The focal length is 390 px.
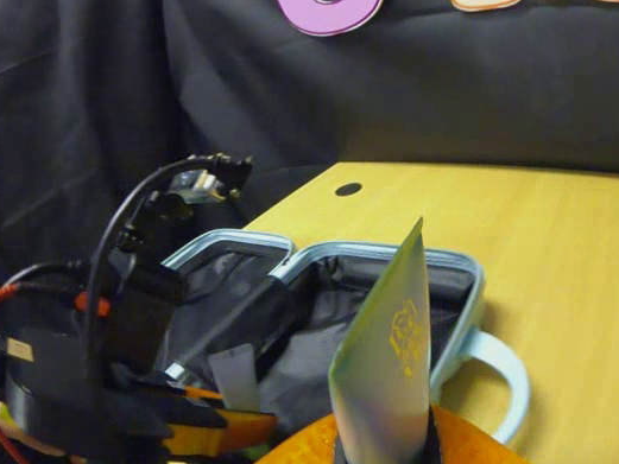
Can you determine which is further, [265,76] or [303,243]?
[265,76]

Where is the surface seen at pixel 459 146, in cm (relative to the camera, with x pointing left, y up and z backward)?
(-26.8, 18.2, -63.8)

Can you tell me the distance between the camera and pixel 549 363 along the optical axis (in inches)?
11.16

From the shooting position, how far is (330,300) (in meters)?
0.493

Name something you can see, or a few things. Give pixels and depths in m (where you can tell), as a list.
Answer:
- suitcase [324, 307]: 0.488 m
- flat green-silver tube [390, 355]

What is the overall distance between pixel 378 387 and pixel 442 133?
2.133ft

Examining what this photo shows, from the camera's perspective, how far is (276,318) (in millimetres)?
453

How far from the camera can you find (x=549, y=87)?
1.557ft

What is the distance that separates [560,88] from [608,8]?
18.4 cm

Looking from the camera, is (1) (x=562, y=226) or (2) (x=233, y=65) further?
(2) (x=233, y=65)

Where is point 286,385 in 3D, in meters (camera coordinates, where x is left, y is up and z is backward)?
(0.030, -0.185, -0.377)

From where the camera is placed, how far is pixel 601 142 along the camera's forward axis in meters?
0.470

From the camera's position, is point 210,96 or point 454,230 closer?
point 454,230

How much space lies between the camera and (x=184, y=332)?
1.664ft

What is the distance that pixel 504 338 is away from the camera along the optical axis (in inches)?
13.07

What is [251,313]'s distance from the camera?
1.412ft

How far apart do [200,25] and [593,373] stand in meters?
1.046

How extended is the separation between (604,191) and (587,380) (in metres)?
0.387
